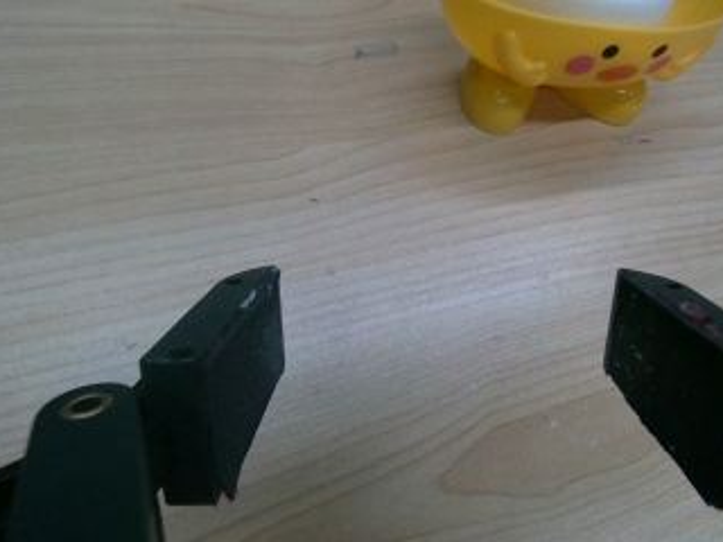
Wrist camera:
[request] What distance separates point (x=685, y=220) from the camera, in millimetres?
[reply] 194
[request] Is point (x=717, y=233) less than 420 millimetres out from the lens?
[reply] Yes
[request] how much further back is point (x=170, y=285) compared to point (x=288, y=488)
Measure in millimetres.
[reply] 27
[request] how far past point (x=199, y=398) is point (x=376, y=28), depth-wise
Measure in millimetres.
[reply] 169
